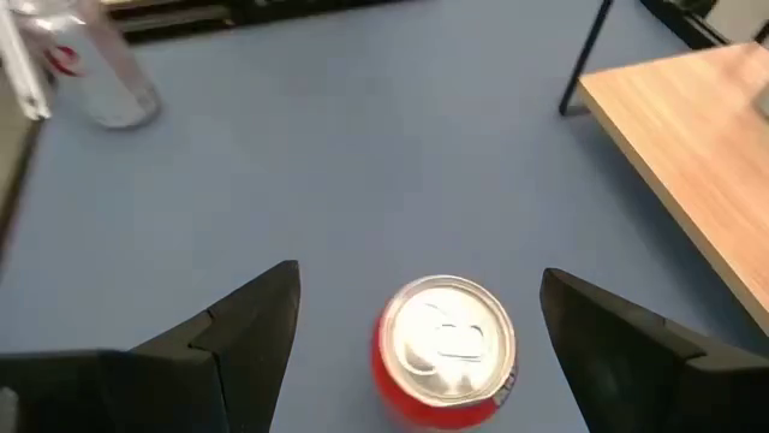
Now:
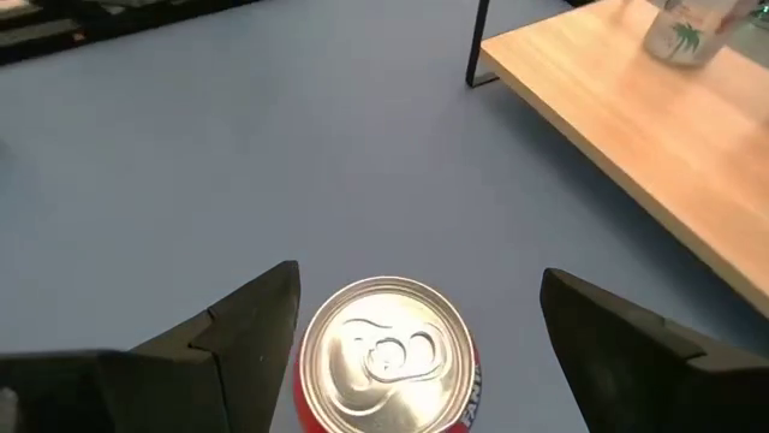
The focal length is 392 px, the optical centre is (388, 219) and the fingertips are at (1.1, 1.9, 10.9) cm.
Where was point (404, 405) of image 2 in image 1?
[453, 376]
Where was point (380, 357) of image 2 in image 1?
[441, 337]
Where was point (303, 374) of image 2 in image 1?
[382, 343]
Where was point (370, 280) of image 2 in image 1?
[439, 278]
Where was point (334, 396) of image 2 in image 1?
[404, 358]
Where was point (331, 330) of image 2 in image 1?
[405, 311]
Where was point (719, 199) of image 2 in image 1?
out of view
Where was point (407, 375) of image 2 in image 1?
[460, 355]
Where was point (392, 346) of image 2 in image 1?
[451, 331]
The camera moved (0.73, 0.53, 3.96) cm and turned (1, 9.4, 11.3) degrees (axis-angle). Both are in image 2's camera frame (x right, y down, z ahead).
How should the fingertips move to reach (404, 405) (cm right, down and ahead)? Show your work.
Match in image 1: (453, 376)
Lens distortion: small
Without the rotation = (453, 376) rotated by (-1, -9.4, -11.3) degrees = (418, 371)
Shift in y = 371 - 405 = -34 px
Pixels from centre = 371 - 219 = 152 px
Depth = (focal length · move down - pixels from centre · move ahead) / shift = (392 · 0.53 - 152 · 3.96) / (-34) = (207.76 - 601.92) / (-34) = -394.16 / (-34) = 11.6 cm
Right of the camera = (x - centre x) · depth / focal length = (404 - 388) · 11.6 / 392 = 0.5 cm
Down from the camera = (y - centre y) · depth / focal length = (405 - 219) · 11.6 / 392 = 5.5 cm
Offset = (right, down, depth) - fingertips = (0.5, 5.5, 11.6) - (1.1, 1.9, 10.9) = (-0.6, 3.6, 0.7) cm
Between the fingers? no
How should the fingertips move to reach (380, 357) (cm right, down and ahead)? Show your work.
Match in image 1: (441, 337)
Lens distortion: small
Without the rotation = (441, 337) rotated by (-1, -9.4, -11.3) degrees = (399, 337)
Shift in y = 337 - 357 = -20 px
Pixels from centre = 337 - 219 = 118 px
Depth = (focal length · move down - pixels from centre · move ahead) / shift = (392 · 0.53 - 118 · 3.96) / (-20) = (207.76 - 467.28) / (-20) = -259.52 / (-20) = 13.0 cm
Right of the camera = (x - centre x) · depth / focal length = (380 - 388) · 13.0 / 392 = -0.3 cm
Down from the camera = (y - centre y) · depth / focal length = (357 - 219) · 13.0 / 392 = 4.6 cm
Offset = (right, down, depth) - fingertips = (-0.3, 4.6, 13.0) - (1.1, 1.9, 10.9) = (-1.4, 2.7, 2.1) cm
Between the fingers? no
